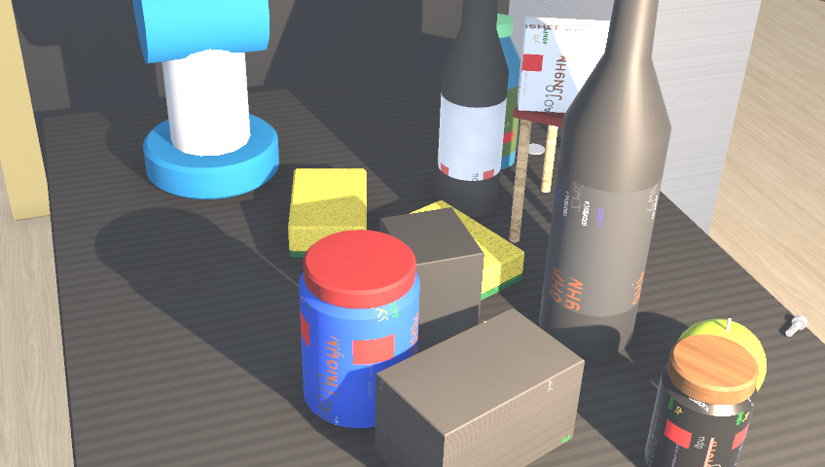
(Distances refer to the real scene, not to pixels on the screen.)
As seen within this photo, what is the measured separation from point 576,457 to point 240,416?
9.43 inches

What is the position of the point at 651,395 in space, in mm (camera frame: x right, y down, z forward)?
(179, 121, 752)

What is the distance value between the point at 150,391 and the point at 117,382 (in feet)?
0.091

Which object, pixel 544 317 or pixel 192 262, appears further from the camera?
pixel 192 262

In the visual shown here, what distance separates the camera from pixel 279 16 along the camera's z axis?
3.967 ft

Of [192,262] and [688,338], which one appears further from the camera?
[192,262]

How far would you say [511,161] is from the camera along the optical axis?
3.409 ft

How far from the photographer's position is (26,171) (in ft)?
7.135

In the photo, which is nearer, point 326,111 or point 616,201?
point 616,201

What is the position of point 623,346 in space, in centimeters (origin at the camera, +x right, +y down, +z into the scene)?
(16.7, 9.0, 79.5)

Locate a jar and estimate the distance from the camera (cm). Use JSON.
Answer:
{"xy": [702, 404], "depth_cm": 62.7}

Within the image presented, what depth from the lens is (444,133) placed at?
0.923 m

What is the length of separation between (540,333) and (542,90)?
0.231 meters

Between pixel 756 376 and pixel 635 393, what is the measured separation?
0.452 feet

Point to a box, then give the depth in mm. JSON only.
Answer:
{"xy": [557, 60], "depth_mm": 814}

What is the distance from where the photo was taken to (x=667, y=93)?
75.37 inches

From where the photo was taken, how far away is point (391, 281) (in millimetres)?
656

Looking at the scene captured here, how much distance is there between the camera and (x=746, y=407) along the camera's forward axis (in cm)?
63.0

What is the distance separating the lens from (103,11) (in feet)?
3.727
